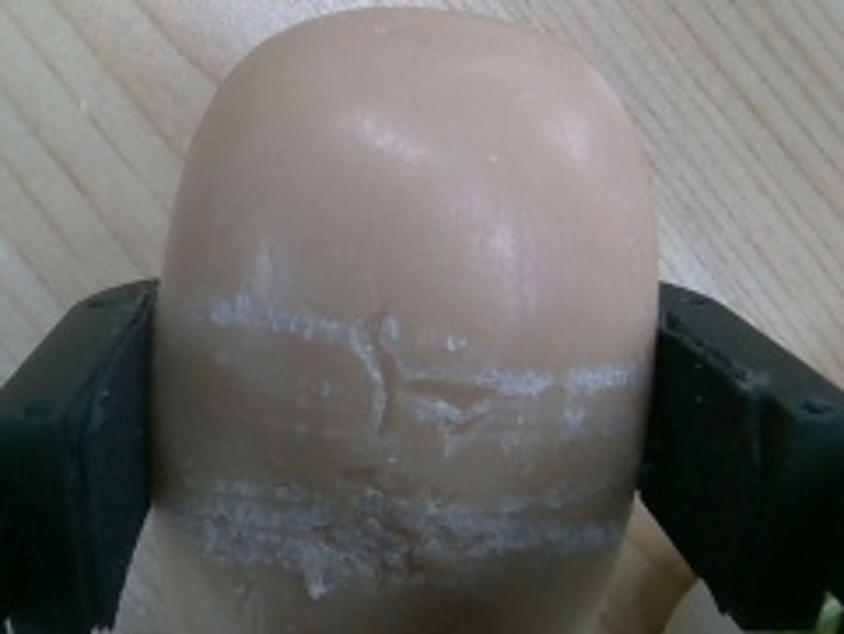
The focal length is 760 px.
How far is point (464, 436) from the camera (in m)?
0.076
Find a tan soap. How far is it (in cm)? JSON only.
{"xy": [404, 313], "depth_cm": 7.5}
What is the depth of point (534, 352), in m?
0.076
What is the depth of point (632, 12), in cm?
12.3
